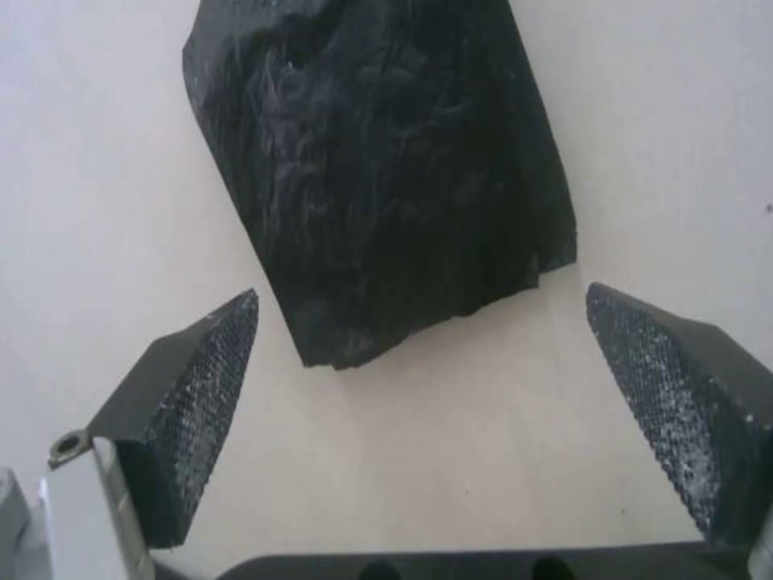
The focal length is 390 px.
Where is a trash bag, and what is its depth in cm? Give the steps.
Pixel: (377, 130)
Edges: (233, 203), (530, 73)
Span in pixels = sqrt((530 - 233)^2 + (203 - 73)^2) = 324 px
True span: about 31.2 cm
Distance = focal length * true span / span in pixels = 390 * 31.2 / 324 = 37.6 cm
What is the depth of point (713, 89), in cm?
31.8
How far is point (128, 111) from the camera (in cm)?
46.4
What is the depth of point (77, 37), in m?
0.440
